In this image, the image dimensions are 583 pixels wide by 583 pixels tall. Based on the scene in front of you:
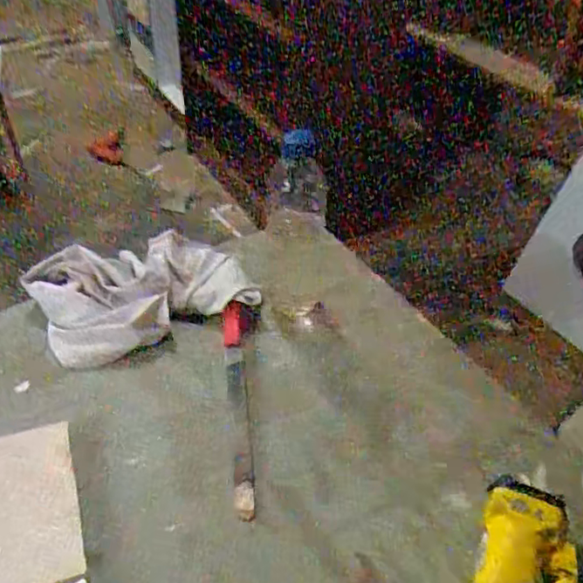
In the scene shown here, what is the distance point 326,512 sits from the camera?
1.801 feet

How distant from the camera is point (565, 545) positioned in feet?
1.574

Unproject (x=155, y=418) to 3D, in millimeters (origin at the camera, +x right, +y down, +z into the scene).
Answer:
(-138, 129, 615)

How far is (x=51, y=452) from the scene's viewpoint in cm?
57.3

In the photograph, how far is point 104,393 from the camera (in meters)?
0.635

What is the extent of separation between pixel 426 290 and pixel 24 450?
1.534 feet

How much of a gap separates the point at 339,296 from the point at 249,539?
1.125ft

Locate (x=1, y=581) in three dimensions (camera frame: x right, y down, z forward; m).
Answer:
(-0.230, 0.230, 0.478)

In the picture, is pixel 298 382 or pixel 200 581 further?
pixel 298 382

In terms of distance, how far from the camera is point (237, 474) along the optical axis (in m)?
0.569

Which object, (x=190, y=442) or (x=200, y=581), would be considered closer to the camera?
(x=200, y=581)

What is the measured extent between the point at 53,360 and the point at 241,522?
0.289 meters

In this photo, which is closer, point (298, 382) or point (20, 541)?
point (20, 541)

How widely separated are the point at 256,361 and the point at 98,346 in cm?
17.7

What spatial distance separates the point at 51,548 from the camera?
1.641 feet

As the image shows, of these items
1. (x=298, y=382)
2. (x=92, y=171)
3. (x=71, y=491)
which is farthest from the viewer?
(x=92, y=171)

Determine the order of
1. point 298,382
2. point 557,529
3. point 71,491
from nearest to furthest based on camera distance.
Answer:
point 557,529
point 71,491
point 298,382

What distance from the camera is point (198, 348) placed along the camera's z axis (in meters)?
0.676

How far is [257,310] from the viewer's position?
2.342 ft

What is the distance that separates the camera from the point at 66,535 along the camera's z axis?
51.0 centimetres

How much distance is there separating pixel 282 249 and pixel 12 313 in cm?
33.1

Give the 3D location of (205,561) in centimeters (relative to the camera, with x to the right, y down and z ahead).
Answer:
(-7.2, 22.6, 50.5)

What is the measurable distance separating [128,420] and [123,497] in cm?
8.9
